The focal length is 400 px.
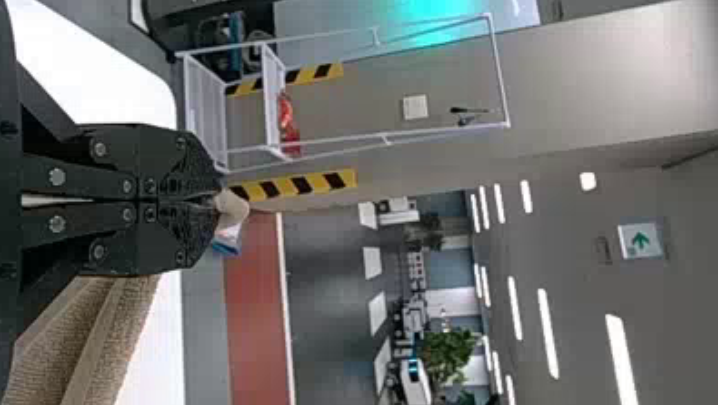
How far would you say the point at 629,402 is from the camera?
135.06 inches

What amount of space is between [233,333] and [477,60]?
81.34 inches

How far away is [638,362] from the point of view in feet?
10.586

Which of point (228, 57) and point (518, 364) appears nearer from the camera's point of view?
point (228, 57)

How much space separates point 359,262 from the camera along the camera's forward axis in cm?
619.7

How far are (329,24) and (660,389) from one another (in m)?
3.504

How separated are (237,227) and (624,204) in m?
2.956

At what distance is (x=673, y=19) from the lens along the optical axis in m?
1.891

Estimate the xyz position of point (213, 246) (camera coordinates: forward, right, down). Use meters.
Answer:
(2.076, -0.774, 0.232)

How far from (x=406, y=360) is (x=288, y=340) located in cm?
475.5

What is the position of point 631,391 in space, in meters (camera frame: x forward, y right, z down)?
(3.389, 2.328, 1.618)

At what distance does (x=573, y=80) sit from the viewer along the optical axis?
6.364 feet

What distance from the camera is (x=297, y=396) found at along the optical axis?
10.226ft

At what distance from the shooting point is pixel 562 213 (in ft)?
15.322

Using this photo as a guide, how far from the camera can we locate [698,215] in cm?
230.7

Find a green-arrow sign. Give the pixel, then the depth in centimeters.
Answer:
(640,240), 264.8 centimeters

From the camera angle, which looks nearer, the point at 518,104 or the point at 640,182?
the point at 518,104

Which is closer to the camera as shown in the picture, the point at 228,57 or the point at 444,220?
the point at 228,57
